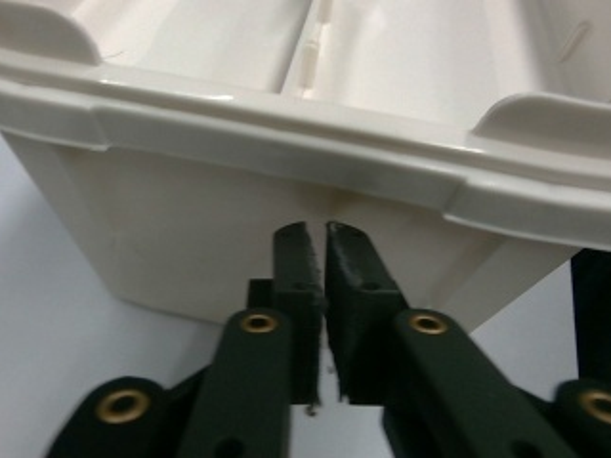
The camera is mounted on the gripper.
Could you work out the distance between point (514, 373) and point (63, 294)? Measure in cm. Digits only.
21.5
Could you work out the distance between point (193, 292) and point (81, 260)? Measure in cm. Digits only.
7.5
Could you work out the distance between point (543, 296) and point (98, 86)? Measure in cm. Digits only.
22.9
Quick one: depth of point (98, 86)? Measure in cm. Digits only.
8.3
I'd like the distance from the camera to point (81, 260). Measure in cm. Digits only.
19.9
